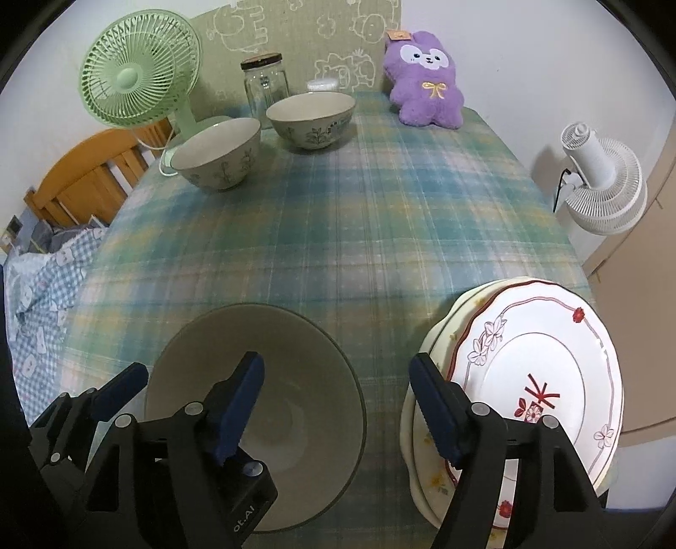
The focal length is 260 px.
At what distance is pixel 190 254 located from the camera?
26.0cm

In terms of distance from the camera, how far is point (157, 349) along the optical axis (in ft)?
0.677

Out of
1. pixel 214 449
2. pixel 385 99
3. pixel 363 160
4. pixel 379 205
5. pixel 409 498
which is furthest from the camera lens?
pixel 385 99

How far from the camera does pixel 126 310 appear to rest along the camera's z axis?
23.1 centimetres

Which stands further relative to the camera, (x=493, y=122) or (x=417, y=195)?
(x=493, y=122)

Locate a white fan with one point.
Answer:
(599, 186)

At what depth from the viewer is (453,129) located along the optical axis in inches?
14.33

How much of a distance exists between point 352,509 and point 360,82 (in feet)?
2.166

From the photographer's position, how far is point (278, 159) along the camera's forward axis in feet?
1.098

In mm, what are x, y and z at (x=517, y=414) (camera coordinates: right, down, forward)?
(126, 87, 134)

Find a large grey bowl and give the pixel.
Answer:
(292, 354)

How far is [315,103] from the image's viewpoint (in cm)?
32.4

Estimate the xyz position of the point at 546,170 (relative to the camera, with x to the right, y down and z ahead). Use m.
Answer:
(0.638, -0.362, 0.536)

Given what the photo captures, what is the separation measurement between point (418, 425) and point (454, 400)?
0.212ft

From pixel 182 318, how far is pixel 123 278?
0.139 m

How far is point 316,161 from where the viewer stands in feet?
1.058

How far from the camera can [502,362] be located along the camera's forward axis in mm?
149

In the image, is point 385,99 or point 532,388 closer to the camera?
point 532,388

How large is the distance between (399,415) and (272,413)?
0.090 metres
